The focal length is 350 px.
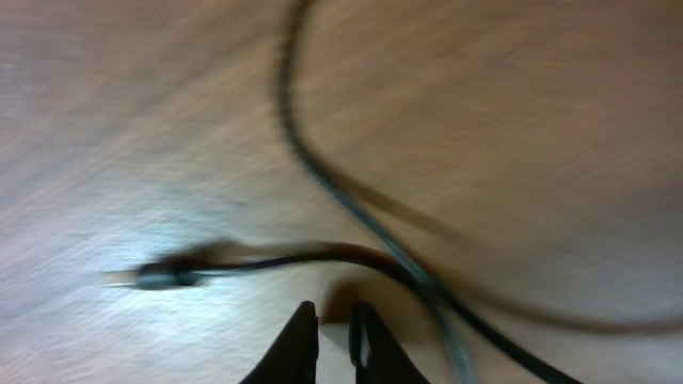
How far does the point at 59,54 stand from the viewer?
0.397 feet

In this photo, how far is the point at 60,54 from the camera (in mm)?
121

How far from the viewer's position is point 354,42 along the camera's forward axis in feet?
0.318

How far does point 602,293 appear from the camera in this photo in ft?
0.282

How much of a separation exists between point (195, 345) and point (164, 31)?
0.103 meters

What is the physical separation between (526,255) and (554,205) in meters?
0.015

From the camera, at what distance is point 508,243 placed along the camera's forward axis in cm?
9.0

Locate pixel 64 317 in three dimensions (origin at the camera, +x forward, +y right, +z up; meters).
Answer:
(0.126, -0.100, -0.046)

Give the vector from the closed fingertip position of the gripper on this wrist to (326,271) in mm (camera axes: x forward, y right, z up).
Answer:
(7, -3, 11)

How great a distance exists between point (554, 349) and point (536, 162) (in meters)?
0.049

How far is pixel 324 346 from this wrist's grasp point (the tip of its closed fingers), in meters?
0.015

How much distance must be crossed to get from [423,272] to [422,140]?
0.036 metres

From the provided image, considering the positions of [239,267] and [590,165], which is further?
[239,267]

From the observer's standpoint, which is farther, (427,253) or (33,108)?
(33,108)

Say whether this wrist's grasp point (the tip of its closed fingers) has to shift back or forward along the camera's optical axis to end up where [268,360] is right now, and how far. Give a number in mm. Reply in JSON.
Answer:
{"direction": "back", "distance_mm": 33}

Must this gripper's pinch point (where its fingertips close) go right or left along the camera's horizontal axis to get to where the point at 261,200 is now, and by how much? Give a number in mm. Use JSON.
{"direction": "left", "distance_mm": 23}

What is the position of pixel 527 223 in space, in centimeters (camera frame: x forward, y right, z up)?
(8.9, 4.9, -0.8)

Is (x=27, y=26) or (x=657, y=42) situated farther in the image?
(x=27, y=26)

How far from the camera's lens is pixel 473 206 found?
3.62 inches

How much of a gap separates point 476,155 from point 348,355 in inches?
2.67

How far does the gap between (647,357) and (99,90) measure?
0.178 meters

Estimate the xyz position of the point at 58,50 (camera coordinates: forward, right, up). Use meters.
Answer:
(0.121, -0.099, 0.050)

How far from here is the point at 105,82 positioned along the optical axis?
0.117m

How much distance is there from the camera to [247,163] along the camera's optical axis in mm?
106

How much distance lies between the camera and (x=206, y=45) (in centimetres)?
10.8
